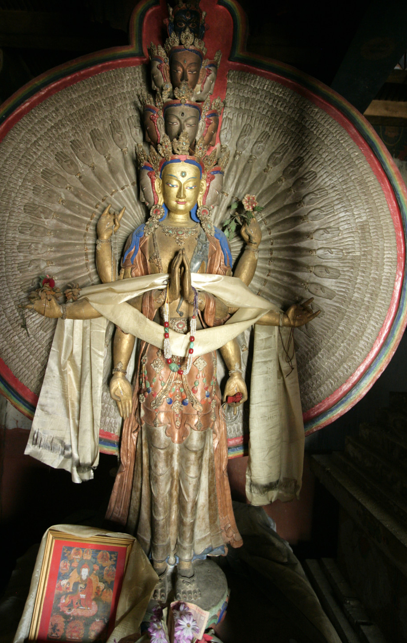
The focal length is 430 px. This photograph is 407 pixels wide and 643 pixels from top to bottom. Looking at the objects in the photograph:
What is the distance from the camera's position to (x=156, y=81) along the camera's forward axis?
7.30 ft

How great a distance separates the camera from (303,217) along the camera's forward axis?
2451 millimetres

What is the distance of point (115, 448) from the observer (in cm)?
250

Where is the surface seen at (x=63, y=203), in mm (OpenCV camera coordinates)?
(-788, -665, 2386)

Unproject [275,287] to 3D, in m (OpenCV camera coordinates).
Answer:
(0.43, -0.20, 2.58)

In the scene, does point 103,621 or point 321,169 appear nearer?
point 103,621

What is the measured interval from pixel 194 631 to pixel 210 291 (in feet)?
5.02

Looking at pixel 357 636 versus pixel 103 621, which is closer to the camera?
pixel 103 621

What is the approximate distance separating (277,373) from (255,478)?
0.61 m

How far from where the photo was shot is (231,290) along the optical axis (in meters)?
2.23

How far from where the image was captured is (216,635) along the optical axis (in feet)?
7.87

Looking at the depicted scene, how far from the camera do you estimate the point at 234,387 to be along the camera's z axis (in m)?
2.40

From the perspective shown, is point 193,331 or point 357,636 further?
point 357,636

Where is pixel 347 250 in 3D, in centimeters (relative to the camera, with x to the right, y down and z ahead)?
(78, -39, 239)

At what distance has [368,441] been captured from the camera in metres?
3.10

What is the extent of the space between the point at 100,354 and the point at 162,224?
2.64 feet

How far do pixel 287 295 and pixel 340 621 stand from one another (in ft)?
6.80

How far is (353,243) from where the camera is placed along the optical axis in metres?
2.38

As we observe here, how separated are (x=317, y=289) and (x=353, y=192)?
0.55m

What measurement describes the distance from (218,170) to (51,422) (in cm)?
167

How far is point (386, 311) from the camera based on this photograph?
7.68ft
